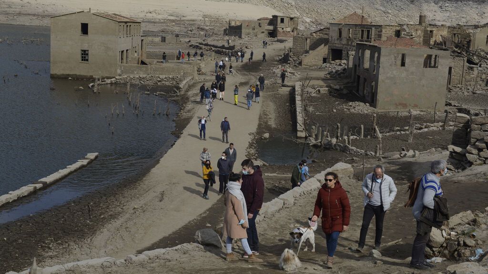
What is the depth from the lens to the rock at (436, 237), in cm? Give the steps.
Opposite edges: (439, 229), (434, 247)
Real size parallel to the image plane ≈ 32.9 cm
Apparent size = √((439 - 434)² + (247 - 229)²) = 19 px
Focal length ≈ 640 px
Depth = focal length · real size / apparent size = 640 · 32.9 / 19 = 1108.2 cm
